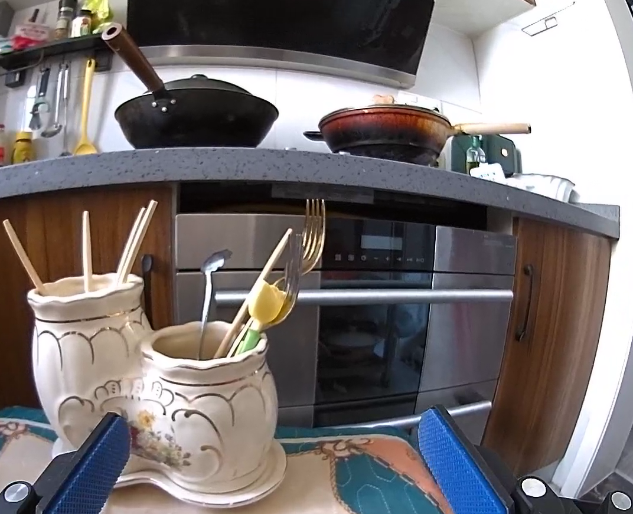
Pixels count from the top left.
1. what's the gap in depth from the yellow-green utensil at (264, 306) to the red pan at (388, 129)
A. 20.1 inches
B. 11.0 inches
A
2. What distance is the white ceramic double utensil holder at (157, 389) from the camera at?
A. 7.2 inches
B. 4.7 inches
A
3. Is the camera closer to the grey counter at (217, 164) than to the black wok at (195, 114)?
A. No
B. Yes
B
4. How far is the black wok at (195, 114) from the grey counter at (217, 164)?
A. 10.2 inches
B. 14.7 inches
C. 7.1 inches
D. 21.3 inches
A
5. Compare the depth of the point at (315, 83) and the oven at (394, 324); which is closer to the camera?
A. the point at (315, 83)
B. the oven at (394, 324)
B
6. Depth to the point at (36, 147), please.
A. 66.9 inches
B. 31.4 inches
B
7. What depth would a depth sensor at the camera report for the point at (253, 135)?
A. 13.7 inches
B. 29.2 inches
B
